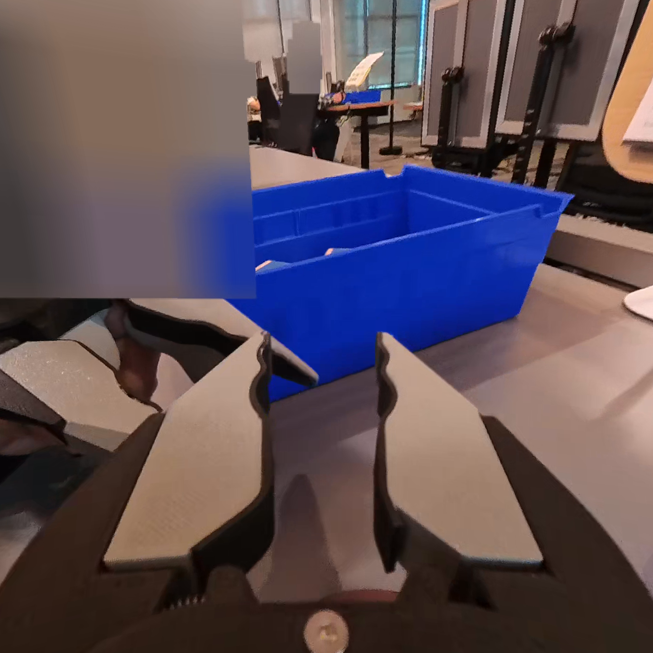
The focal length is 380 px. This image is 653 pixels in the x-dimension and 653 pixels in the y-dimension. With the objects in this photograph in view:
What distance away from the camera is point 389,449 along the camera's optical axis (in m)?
0.081

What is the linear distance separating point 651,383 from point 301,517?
254 mm

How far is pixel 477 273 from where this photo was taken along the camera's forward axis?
29.5cm

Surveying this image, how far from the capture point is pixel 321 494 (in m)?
0.201

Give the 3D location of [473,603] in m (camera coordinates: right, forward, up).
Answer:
(0.024, 0.057, -0.045)

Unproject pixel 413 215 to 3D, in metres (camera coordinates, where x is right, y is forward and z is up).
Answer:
(0.103, 0.473, 0.126)

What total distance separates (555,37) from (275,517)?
876mm

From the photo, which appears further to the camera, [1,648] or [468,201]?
[468,201]

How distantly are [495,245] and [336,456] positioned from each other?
0.189m

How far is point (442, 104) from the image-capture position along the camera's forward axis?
1.022 m

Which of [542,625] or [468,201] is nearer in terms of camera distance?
[542,625]

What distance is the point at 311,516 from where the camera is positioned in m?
0.190

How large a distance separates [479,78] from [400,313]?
91.4 centimetres

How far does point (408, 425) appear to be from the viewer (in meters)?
0.088

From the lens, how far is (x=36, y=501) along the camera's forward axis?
0.689 feet

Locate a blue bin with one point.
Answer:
(411, 301)

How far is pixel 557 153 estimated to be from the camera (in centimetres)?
444.7
